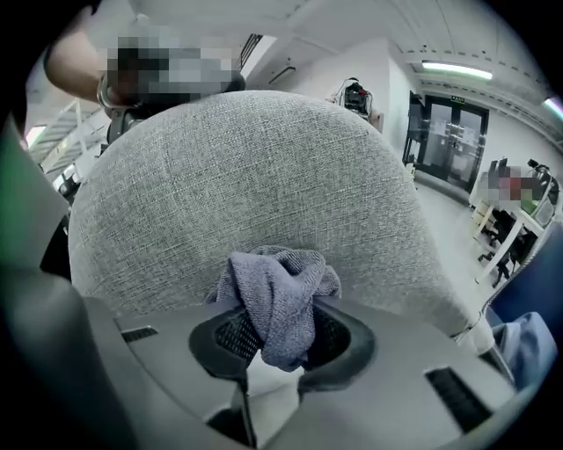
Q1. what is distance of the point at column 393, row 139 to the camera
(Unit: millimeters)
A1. I'd say 1750 millimeters.

